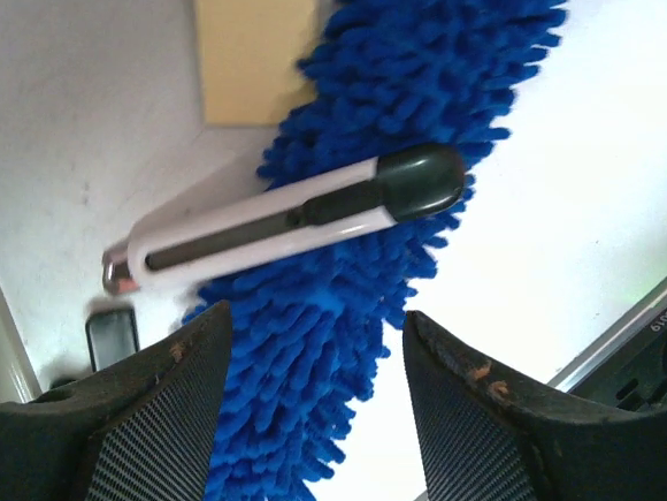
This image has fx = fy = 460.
Between the point at (107, 9) and the point at (606, 465), which is further from where the shot was taken?
Answer:
the point at (107, 9)
Depth of the point at (197, 452) from the viewer? No need to be exact.
Answer:
around 11 centimetres
What depth does the camera see the point at (309, 407) at? No need to be exact.
Answer:
around 20 centimetres
depth of the point at (355, 63)
No need to be exact.
Answer:
around 19 centimetres
